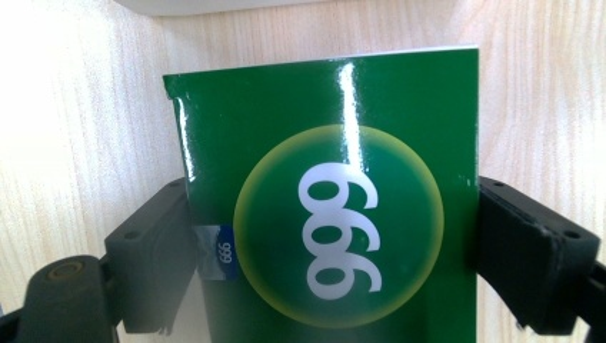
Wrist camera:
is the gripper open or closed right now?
closed around an object
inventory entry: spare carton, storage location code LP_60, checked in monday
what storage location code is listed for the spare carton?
the spare carton's storage location code is LP_60.
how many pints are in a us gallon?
there are 8 us pints in a us gallon.
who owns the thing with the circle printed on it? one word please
unknown
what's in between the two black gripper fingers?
a shiny green box with a yellowish-edged circle on it is between the fingers.
What is the distance between the camera and the glossy green box at <322, 143>? I need it in centimetres. Round it. Say it as you would aloud.
seven centimetres
